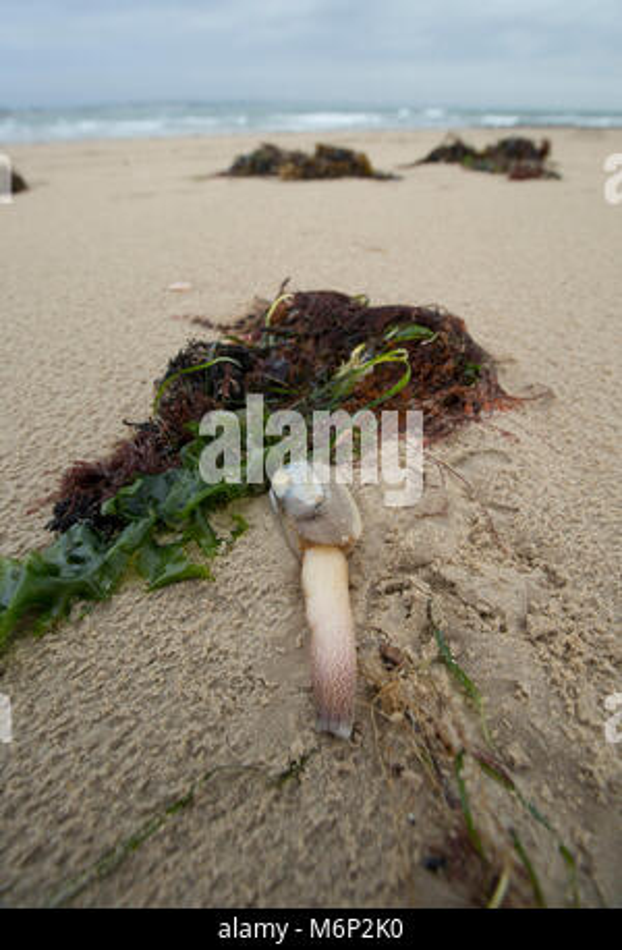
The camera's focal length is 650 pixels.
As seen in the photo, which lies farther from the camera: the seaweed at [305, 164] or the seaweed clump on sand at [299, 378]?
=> the seaweed
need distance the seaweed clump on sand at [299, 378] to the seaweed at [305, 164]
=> around 1425 millimeters
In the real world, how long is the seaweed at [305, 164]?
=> around 480 millimeters
